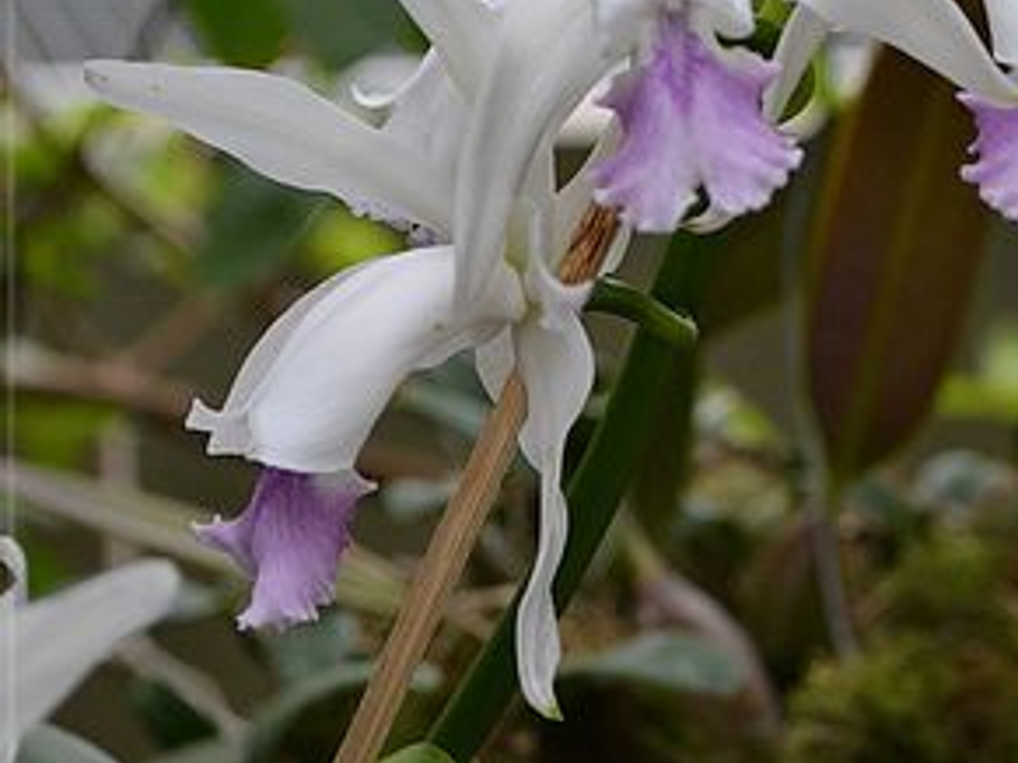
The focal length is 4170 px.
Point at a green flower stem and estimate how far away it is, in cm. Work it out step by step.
Location: (589, 495)
Endpoints: (456, 761), (708, 243)
Span in the image = √((708 - 456)² + (761 - 243)²) = 576 px
Real span ≈ 7.8 cm
Depth = focal length × real span / span in the image = 4170 × 7.8 / 576 = 56.5 cm
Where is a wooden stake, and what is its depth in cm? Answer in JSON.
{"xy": [421, 614], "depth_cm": 54.9}
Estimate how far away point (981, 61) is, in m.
0.52
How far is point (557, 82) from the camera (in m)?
0.51
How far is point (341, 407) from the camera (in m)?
0.52
